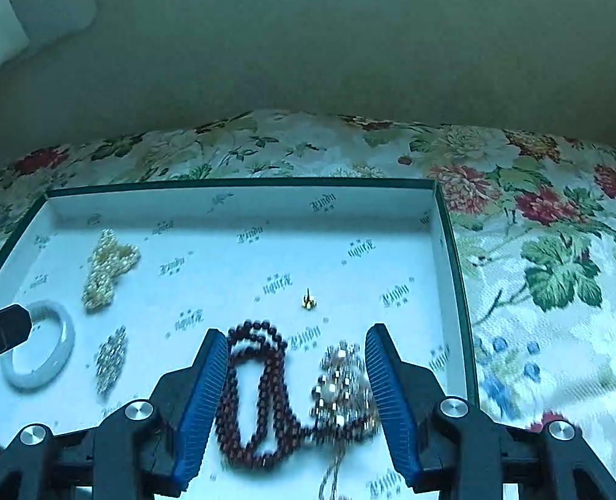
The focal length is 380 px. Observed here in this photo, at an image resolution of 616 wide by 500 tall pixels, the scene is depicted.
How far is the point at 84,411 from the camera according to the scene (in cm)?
17.9

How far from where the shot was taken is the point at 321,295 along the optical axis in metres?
0.23

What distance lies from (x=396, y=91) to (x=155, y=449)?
46.0 cm

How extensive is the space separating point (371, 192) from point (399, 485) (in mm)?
178

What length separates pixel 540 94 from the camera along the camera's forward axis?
0.40 metres

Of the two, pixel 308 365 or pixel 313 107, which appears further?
pixel 313 107

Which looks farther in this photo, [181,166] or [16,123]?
[16,123]

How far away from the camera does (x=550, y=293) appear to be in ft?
0.69

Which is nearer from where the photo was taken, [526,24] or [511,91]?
[526,24]

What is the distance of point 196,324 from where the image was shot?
21.8cm

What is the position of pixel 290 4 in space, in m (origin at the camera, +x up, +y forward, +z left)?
(0.276, 0.358, 0.017)

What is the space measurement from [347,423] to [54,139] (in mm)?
590

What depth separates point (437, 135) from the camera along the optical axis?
368mm

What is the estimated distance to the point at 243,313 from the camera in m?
0.22

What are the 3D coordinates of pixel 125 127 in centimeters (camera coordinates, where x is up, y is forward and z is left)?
(17.5, 47.3, 26.1)

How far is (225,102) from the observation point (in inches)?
17.93

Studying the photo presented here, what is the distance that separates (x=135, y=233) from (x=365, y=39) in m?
0.33
